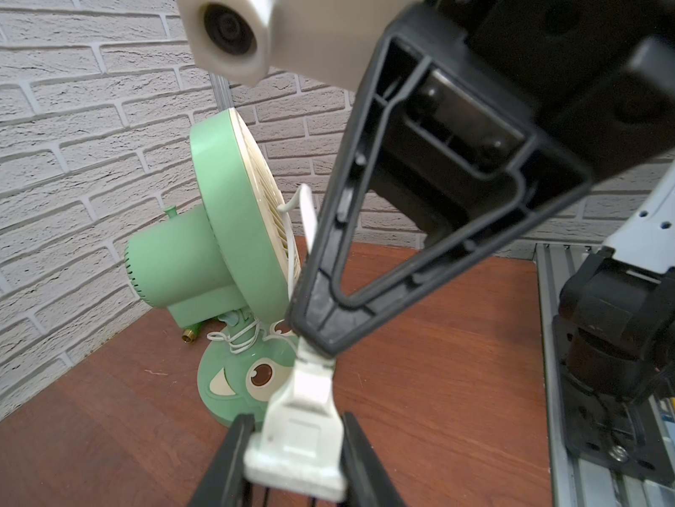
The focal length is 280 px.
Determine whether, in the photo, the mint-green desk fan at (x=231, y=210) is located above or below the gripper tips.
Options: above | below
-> above
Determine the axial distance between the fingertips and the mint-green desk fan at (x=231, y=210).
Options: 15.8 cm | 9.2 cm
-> 15.8 cm
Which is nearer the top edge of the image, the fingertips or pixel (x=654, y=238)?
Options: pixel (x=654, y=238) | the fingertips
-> pixel (x=654, y=238)
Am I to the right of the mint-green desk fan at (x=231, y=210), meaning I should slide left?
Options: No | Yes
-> Yes
